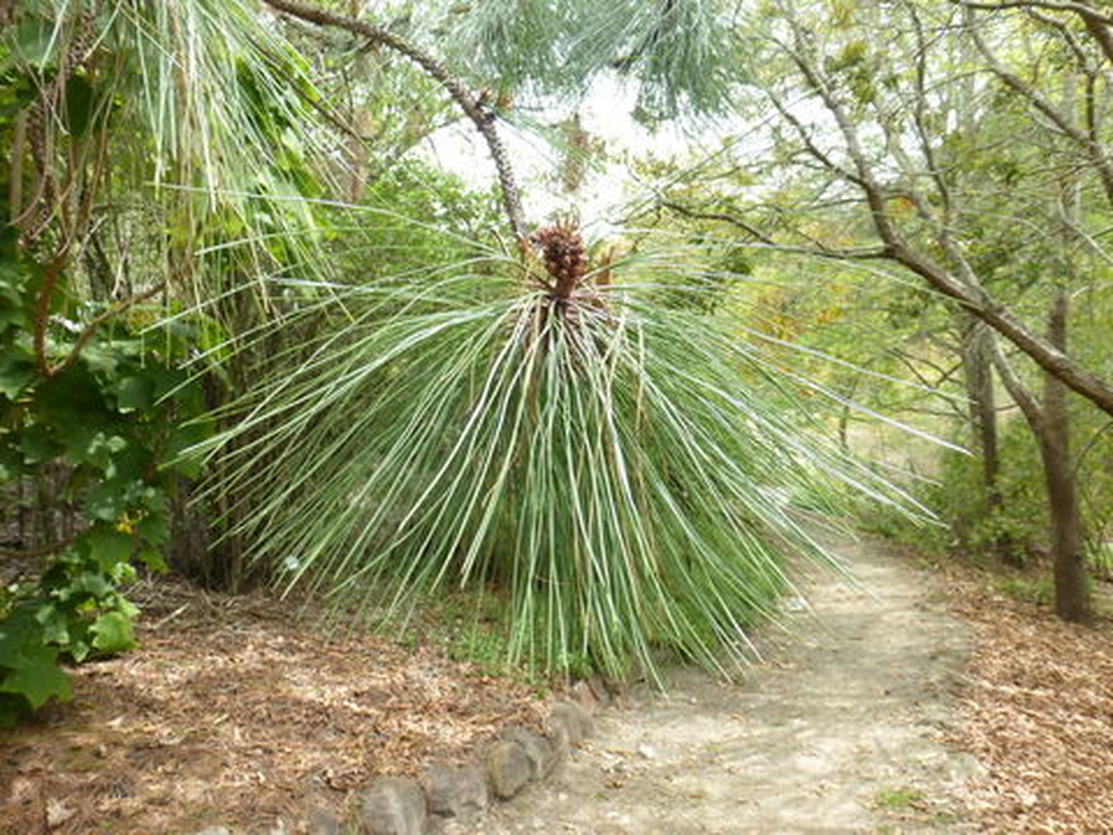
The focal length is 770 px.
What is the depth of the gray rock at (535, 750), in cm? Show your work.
Edges: (513, 727), (550, 776)
Real size ≈ 22.0 cm
Size in the image = √((550 - 513)² + (776 - 727)²) = 61 px
Distance = focal length × real size / size in the image = 770 × 22.0 / 61 = 277.7 cm
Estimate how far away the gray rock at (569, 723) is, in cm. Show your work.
Edges: (545, 723), (593, 723)
Real size ≈ 18.8 cm
Size in the image = 593 - 545 = 48 px
Distance = focal length × real size / size in the image = 770 × 18.8 / 48 = 301.6 cm
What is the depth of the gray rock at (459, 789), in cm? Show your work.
Edges: (422, 787), (489, 787)
Real size ≈ 20.7 cm
Size in the image = 489 - 422 = 67 px
Distance = focal length × real size / size in the image = 770 × 20.7 / 67 = 237.9 cm
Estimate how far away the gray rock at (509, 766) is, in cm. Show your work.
Edges: (506, 740), (506, 800)
Real size ≈ 20.2 cm
Size in the image = 800 - 740 = 60 px
Distance = focal length × real size / size in the image = 770 × 20.2 / 60 = 259.2 cm
